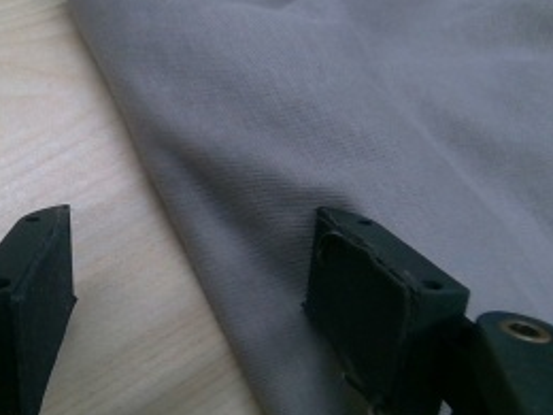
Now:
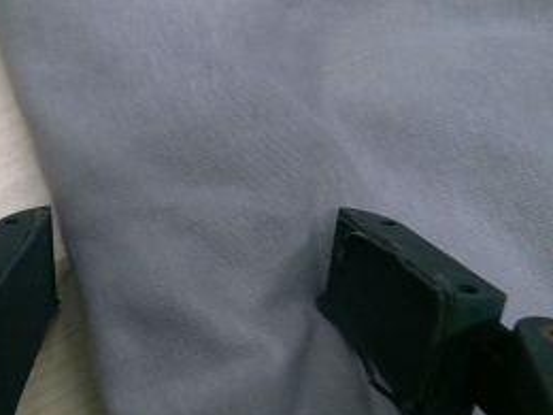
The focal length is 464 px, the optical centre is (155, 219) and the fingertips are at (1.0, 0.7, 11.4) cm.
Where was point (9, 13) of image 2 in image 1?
[127, 39]
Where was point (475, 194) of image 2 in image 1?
[520, 194]
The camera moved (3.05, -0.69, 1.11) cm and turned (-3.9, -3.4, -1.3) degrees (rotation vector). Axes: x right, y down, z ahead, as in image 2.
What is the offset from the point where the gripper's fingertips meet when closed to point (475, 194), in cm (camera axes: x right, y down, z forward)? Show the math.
In image 1: (520, 194)
Lens distortion: small
With the camera's turn undone = (520, 194) rotated by (3.9, 3.4, 1.3) degrees = (570, 169)
Disparity in x = 570 − 475 = 95 px
Pixels from centre = 570 − 155 = 415 px
Depth = (focal length × move right − pixels from centre × move ahead) ÷ disparity = (464 × 3.05 − 415 × 1.11) ÷ 95 = (1415.2 − 460.65) ÷ 95 = 954.55 ÷ 95 = 10.0 cm
Right of the camera = (x − centre x) × depth ÷ focal length = (475 − 155) × 10.0 ÷ 464 = 6.9 cm
Down from the camera = (y − centre y) × depth ÷ focal length = (194 − 219) × 10.0 ÷ 464 = -0.5 cm
From the fingertips = (right, down, depth) − fingertips = (6.9, -0.5, 10.0) − (1.0, 0.7, 11.4) = (5.9, -1.2, -1.4) cm
Between the fingers? no
